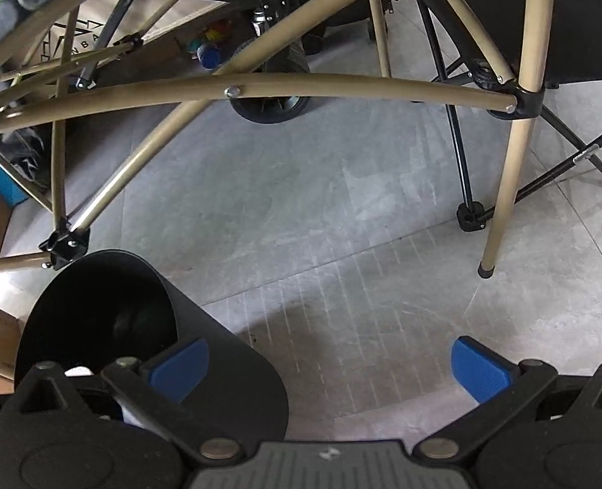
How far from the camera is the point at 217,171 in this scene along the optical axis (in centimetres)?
72.9

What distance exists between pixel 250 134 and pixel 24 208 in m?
0.784

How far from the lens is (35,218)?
876mm

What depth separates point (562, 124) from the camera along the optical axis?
358 mm

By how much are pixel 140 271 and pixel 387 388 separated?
1.076 feet

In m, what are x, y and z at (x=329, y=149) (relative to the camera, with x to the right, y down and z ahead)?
(0.052, -0.177, 0.678)

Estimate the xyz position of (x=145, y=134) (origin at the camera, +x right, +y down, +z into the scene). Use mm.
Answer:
(-405, -283, 884)

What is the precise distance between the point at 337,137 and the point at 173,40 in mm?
771

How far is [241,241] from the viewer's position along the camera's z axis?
624 millimetres

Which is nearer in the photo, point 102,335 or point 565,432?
point 565,432

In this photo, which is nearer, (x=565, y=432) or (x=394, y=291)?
(x=565, y=432)

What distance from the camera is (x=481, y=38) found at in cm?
24.9

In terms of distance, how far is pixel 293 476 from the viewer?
0.161 feet

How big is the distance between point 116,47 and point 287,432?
1.927 ft

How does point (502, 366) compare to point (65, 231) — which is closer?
point (502, 366)

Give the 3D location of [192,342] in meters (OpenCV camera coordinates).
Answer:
(-0.036, 0.032, 0.117)

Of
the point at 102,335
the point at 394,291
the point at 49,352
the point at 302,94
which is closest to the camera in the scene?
the point at 302,94

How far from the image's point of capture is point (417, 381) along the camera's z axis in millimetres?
440

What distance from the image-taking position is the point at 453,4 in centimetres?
26.3

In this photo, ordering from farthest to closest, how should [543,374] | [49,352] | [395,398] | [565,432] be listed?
[395,398]
[49,352]
[543,374]
[565,432]

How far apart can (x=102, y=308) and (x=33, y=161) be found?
58.0 centimetres

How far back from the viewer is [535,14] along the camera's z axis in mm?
171

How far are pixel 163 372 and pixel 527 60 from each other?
0.280 metres
